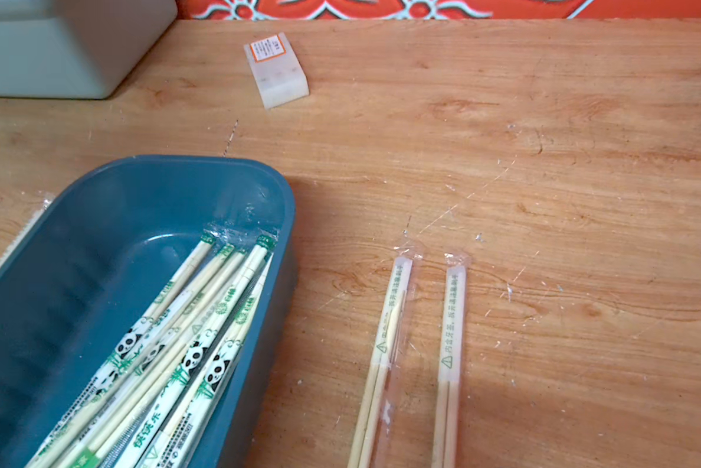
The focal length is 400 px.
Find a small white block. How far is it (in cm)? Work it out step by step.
Pixel: (272, 59)
Edge pixels: (254, 77), (298, 62)
Size in the image = sqrt((298 - 254)^2 + (77 - 62)^2) = 46 px
Actual size ≈ 4.7 cm
Depth = focal length * actual size / size in the image = 400 * 4.7 / 46 = 40.9 cm
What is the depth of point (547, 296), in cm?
25.0
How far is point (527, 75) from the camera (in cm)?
37.8
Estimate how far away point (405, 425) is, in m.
0.218
